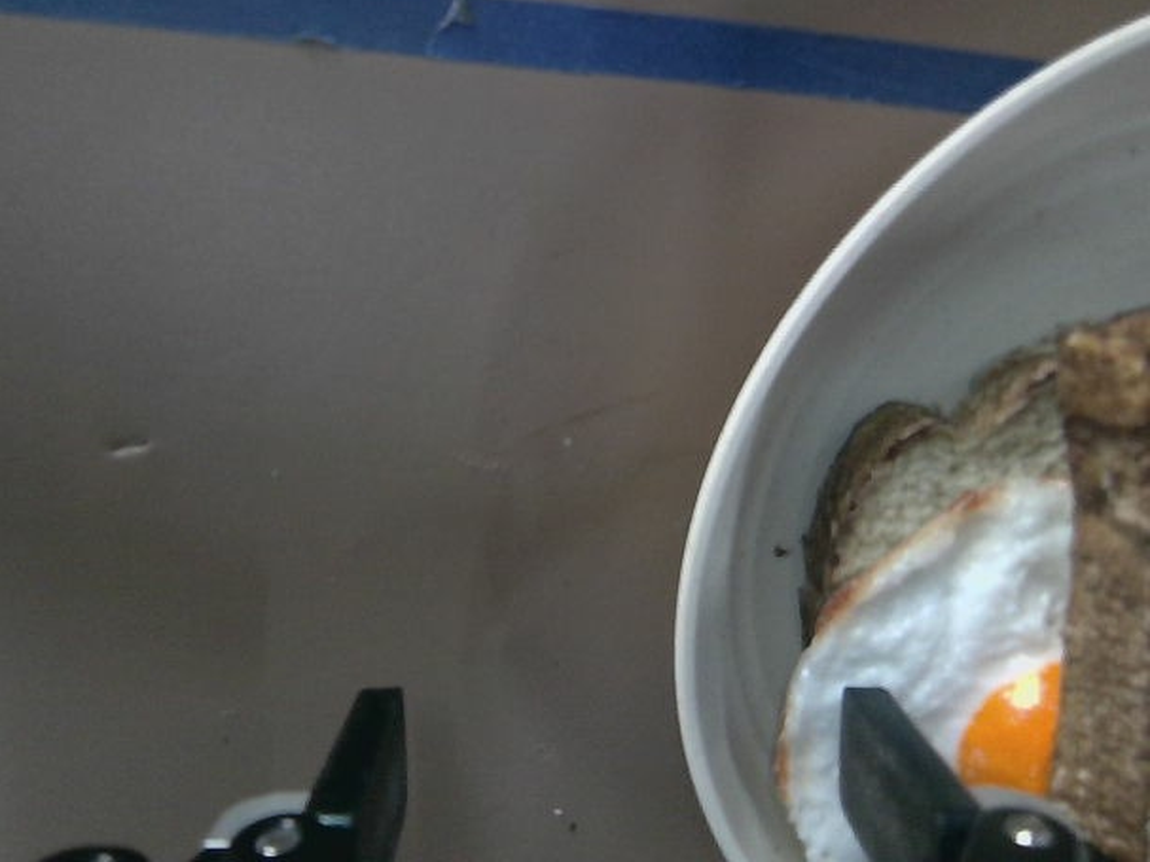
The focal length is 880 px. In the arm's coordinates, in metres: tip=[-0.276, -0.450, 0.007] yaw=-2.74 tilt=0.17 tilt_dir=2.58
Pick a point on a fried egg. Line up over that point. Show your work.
Fried egg: pixel (923, 616)
Where the gripper would land: (605, 684)
Offset right in the image ≈ 0.049 m
Offset up in the image ≈ 0.025 m
Image right, in the arm's axes = (cos(yaw), sin(yaw)) = (cos(-2.74), sin(-2.74)) = (-0.920, -0.391)
Image up, in the arm's axes = (-sin(yaw), cos(yaw)) = (0.391, -0.920)
Move = offset right * image right + offset up * image up = 0.049 * (-0.920, -0.391) + 0.025 * (0.391, -0.920) = (-0.035, -0.042) m
New position = tip + move = (-0.276, -0.450) + (-0.035, -0.042) = (-0.311, -0.492) m
Length of the move = sqrt((-0.035)^2 + (-0.042)^2) = 0.055 m
Lined up already (within 0.02 m)? 0.055 >= 0.02, so no
